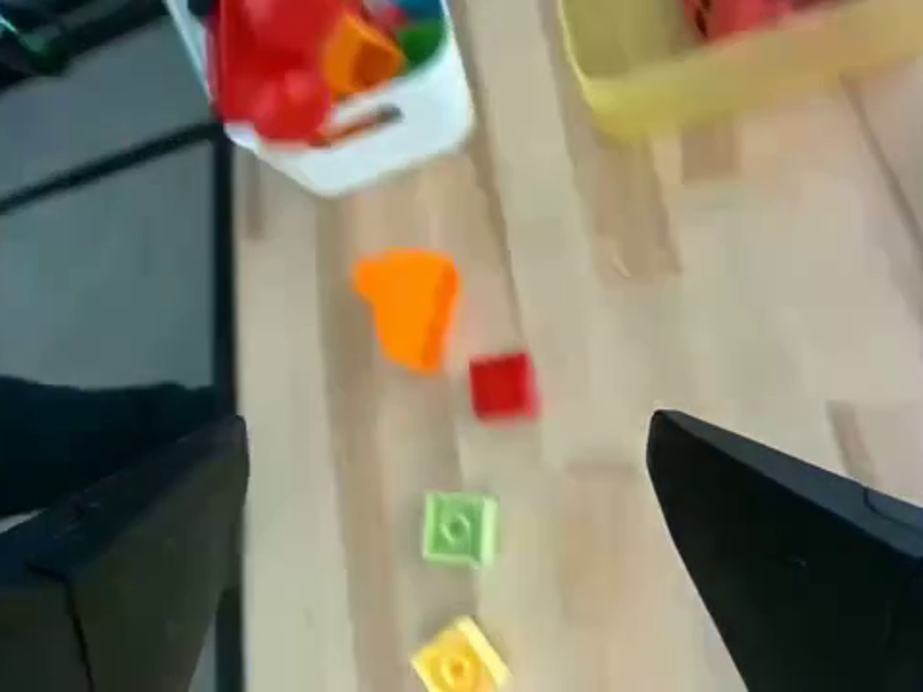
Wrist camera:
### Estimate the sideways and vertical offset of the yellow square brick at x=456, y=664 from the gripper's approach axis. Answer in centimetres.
Right 1.4 cm, then down 19.1 cm

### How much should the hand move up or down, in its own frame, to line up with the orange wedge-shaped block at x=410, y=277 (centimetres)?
Down 3.3 cm

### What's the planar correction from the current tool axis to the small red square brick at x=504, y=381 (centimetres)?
Right 4.1 cm, then down 7.7 cm

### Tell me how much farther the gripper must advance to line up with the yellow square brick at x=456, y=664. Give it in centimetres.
~12.7 cm

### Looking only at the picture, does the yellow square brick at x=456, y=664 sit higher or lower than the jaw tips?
Lower

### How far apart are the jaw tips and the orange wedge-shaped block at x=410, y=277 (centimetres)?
~24.3 cm

